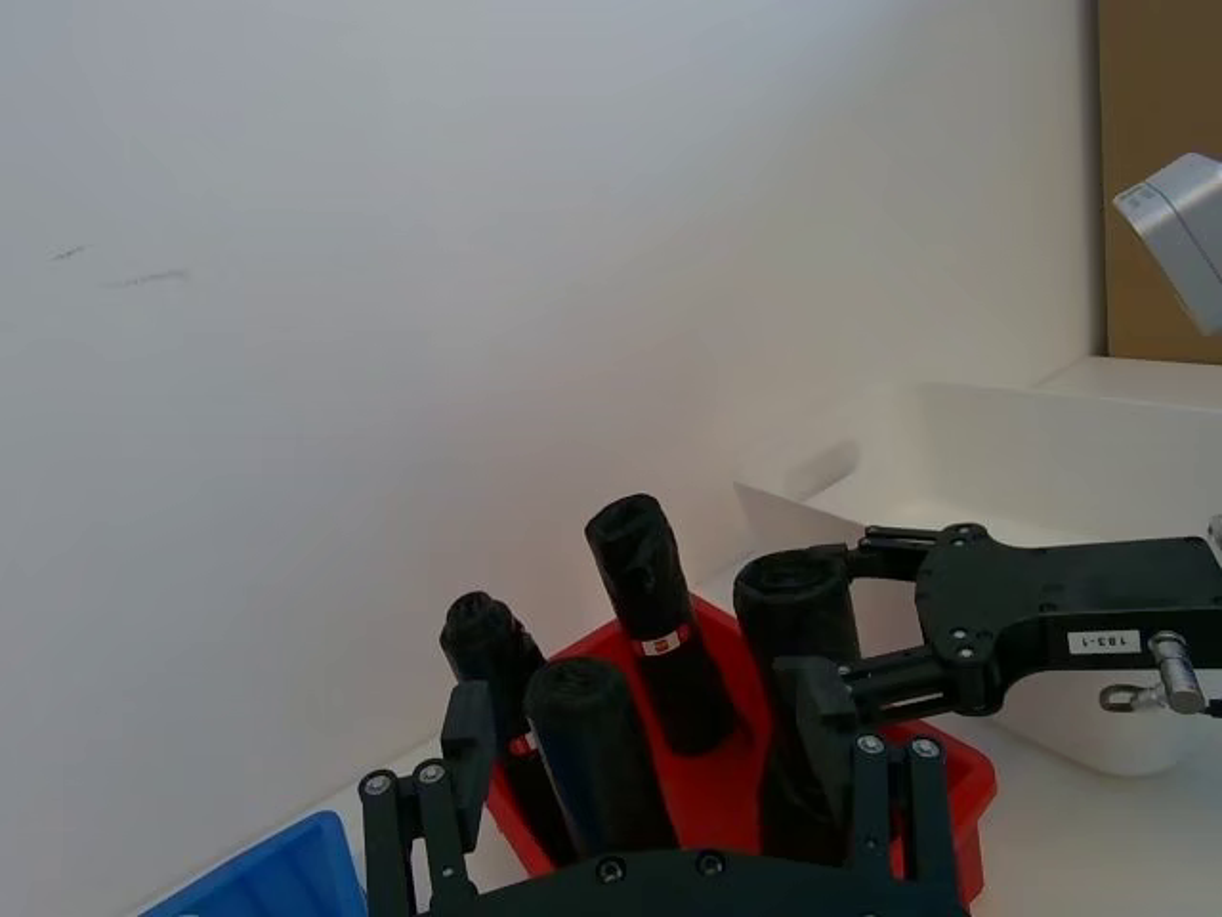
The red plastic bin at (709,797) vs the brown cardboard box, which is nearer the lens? the red plastic bin
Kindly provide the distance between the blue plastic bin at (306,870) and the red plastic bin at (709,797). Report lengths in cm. 21.8 cm
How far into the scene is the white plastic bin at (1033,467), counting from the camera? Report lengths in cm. 53.3 cm
